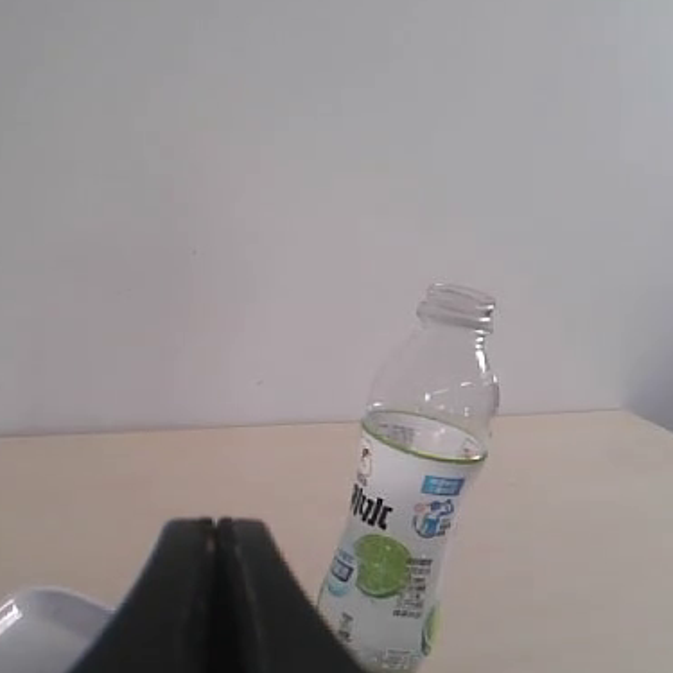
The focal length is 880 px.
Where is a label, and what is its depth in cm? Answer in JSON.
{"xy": [379, 600], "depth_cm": 49.6}
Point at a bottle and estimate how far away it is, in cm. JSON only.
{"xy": [435, 402], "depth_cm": 46.6}
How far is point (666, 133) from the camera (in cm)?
89.6
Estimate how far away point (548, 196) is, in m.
0.865
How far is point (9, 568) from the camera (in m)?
0.550
